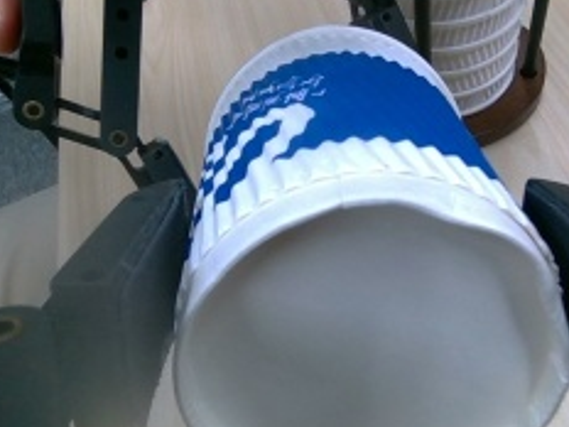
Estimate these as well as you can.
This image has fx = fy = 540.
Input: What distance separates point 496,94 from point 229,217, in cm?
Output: 22.6
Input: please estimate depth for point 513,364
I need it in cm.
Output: 7.7
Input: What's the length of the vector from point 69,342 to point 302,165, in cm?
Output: 3.9
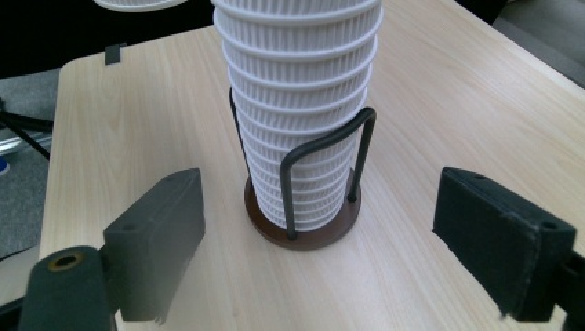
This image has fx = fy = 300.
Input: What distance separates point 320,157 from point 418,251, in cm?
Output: 14.0
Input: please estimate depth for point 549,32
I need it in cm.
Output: 154.8
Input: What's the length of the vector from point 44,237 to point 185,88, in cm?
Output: 21.8
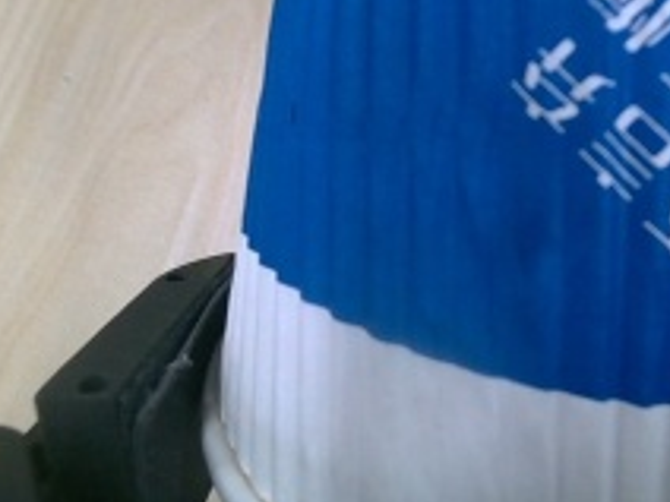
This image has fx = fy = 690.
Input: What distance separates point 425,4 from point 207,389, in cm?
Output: 4.9
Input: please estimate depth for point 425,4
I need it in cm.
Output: 4.6
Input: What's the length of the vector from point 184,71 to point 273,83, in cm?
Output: 17.6
